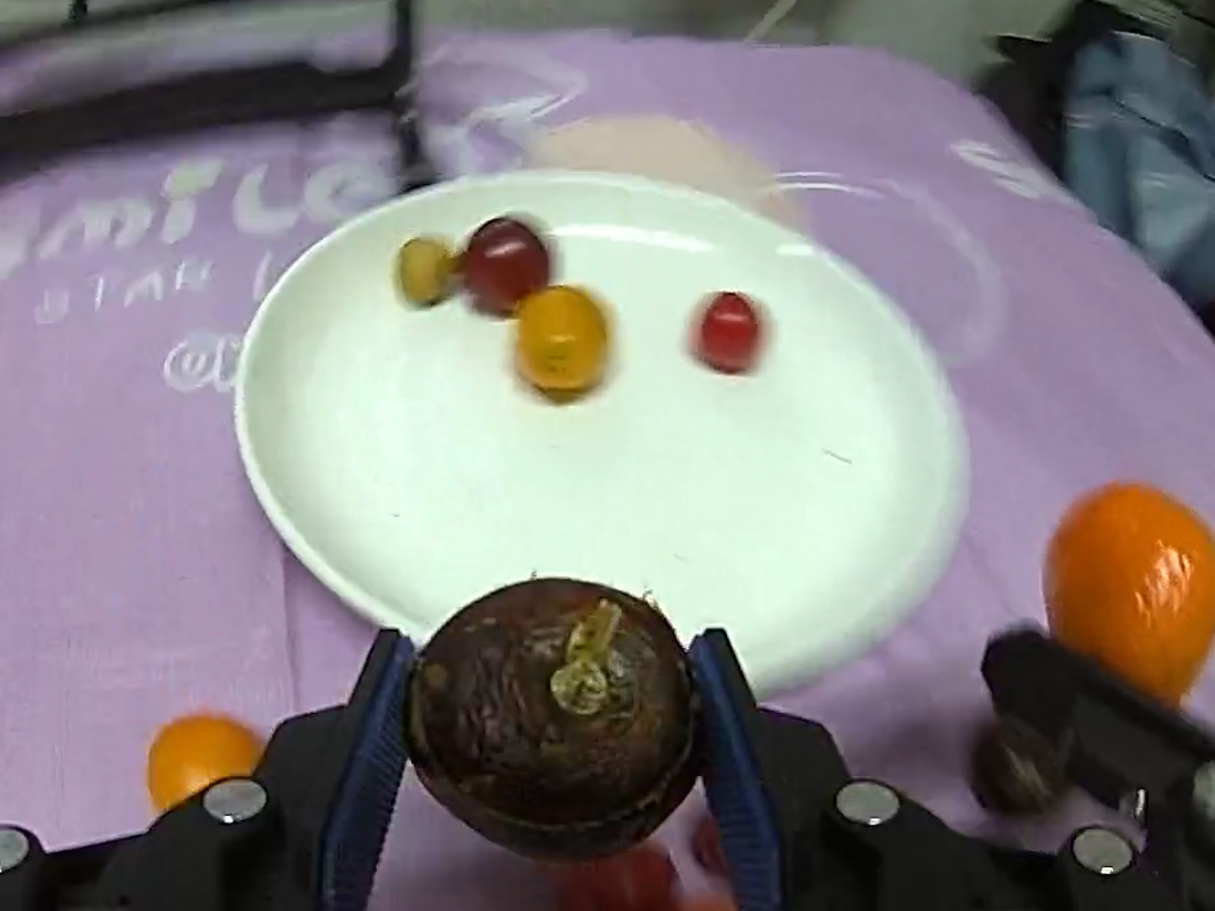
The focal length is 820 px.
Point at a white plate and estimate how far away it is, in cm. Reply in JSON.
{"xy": [785, 505], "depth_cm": 27.7}
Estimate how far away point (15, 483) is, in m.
0.252
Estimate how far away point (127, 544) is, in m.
0.243
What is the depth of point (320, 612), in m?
0.235
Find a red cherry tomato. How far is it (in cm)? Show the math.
Position in the image: (727, 332)
Endpoints: (719, 372), (739, 293)
Span in the image = √((739 - 719)² + (372 - 293)²) = 81 px
Actual span ≈ 3.1 cm
Distance from the camera = focal length · actual span / span in the image = 820 · 3.1 / 81 = 31.4 cm
